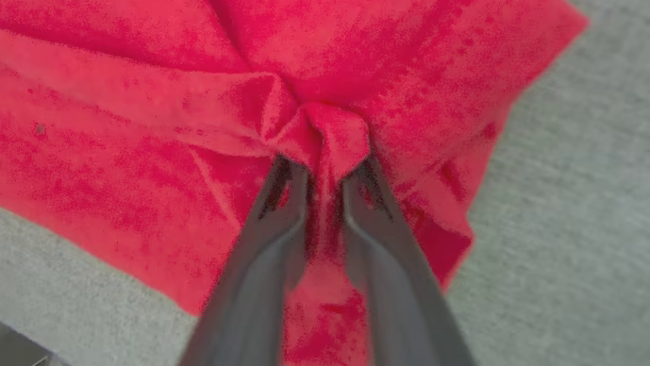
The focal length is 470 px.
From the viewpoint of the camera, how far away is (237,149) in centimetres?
11.0

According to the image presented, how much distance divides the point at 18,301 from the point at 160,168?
8.0cm

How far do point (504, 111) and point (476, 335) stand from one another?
0.06 m

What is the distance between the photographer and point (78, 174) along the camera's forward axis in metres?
0.13

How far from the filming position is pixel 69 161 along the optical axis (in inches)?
5.19

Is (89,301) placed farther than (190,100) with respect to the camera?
Yes

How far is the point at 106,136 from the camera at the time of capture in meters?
0.13

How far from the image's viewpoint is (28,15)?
0.12 m

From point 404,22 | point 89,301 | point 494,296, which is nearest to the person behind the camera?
point 404,22

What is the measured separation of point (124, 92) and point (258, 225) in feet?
0.19

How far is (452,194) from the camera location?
0.11 metres

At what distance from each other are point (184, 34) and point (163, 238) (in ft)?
0.19

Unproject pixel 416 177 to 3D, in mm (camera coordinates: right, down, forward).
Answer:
(20, -1, 104)

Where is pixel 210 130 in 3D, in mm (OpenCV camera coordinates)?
(-28, -13, 110)

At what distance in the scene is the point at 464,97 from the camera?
95mm

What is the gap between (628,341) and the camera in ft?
0.38

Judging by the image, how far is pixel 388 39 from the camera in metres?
0.09

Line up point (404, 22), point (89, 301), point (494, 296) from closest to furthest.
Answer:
point (404, 22)
point (494, 296)
point (89, 301)

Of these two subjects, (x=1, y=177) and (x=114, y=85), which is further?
(x=1, y=177)

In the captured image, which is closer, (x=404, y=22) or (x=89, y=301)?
(x=404, y=22)

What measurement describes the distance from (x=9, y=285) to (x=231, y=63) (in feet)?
0.38

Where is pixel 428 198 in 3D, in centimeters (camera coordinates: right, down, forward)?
(2.4, 0.3, 10.8)

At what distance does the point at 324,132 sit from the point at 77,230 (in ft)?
0.30
